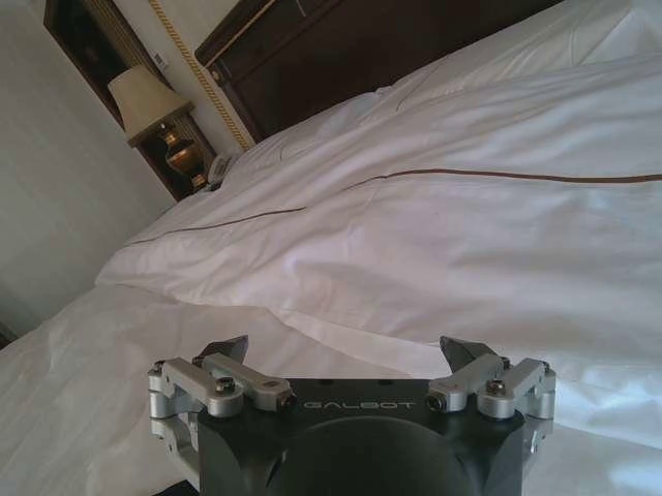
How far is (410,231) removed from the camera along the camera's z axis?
0.361 metres

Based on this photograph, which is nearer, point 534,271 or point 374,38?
point 534,271

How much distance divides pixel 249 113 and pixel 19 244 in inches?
82.23

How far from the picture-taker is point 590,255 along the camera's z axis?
258mm

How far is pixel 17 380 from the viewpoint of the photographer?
2.868 feet

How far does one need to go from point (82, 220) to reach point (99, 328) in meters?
2.663

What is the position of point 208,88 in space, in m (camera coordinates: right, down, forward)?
(-0.620, -0.853, 2.112)

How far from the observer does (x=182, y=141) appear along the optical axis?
7.471 feet

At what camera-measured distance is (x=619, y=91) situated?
14.09 inches

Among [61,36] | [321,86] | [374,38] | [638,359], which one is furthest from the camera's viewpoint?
[61,36]

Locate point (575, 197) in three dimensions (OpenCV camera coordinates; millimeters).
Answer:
(183, -39, 296)

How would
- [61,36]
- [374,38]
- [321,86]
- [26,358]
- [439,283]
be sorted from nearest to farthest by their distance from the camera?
[439,283], [26,358], [374,38], [321,86], [61,36]

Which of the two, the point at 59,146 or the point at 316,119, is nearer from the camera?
the point at 316,119

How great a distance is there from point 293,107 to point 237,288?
4.556 ft

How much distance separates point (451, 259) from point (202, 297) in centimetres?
47.7

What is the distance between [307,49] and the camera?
150.8 centimetres

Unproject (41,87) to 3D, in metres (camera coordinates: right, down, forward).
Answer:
(-2.075, -1.195, 2.922)

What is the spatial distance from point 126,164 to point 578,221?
354.7cm

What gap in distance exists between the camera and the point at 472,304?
11.18 inches

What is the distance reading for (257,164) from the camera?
4.985 feet

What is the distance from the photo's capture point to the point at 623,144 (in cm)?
31.0

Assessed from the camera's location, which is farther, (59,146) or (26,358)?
(59,146)

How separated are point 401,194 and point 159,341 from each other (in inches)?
18.83
